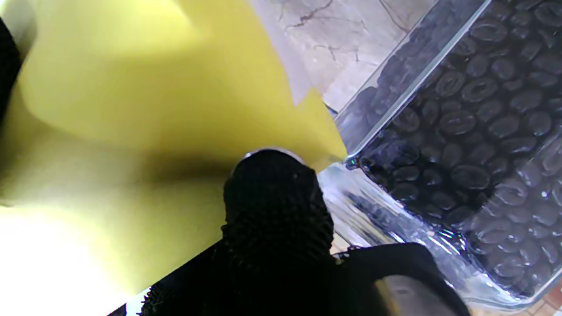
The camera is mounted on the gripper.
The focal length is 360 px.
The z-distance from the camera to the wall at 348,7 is 31 cm.
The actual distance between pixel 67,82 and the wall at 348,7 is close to 27 cm.
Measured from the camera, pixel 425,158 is 14 cm away.
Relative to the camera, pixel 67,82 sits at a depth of 7 cm.
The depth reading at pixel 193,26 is 7 cm.
